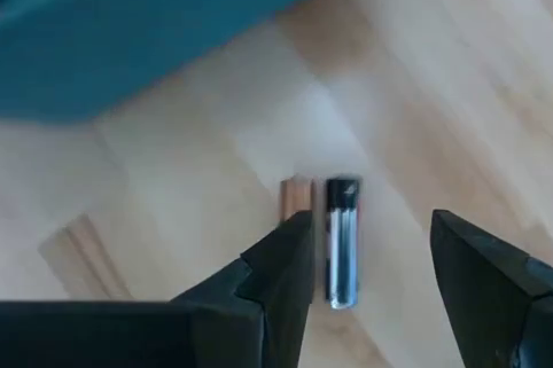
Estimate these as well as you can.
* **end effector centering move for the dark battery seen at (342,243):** left: 0.7 cm / down: 2.5 cm
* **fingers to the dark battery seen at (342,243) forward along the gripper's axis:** 3.2 cm
